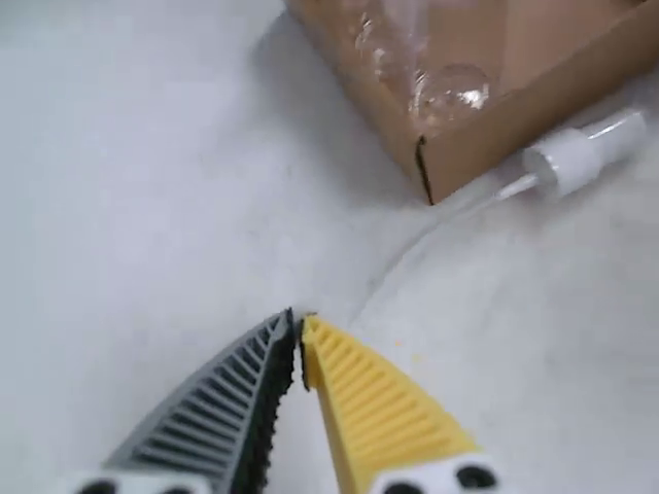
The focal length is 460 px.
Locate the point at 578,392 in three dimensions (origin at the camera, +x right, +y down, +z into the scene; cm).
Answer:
(8.5, 4.9, 16.0)

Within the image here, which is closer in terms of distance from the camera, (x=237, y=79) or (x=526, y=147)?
(x=526, y=147)

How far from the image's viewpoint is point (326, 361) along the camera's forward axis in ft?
0.371

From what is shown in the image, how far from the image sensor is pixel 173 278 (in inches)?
9.32

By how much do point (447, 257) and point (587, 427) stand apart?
77 millimetres

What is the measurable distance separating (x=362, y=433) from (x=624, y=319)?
0.403 feet

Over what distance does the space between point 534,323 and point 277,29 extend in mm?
211

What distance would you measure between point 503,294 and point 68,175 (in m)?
0.268

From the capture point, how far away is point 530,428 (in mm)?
161

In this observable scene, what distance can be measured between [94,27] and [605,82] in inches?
13.07

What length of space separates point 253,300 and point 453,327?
0.091 metres

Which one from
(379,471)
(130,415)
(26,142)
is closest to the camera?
(379,471)

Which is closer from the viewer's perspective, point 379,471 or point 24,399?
point 379,471

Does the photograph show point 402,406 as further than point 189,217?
No

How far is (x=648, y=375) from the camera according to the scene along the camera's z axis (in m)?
0.156

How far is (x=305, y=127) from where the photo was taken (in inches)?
9.42

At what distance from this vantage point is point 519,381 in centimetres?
16.7

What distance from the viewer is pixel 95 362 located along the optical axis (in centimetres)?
23.9

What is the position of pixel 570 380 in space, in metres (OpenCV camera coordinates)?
(0.083, 0.045, 0.162)

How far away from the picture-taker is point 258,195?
235 mm

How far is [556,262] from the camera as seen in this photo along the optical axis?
0.585ft

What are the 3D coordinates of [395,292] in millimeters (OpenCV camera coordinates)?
(27, 18, 195)

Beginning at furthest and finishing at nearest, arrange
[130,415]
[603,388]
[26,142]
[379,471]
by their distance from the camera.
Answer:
[26,142]
[130,415]
[603,388]
[379,471]
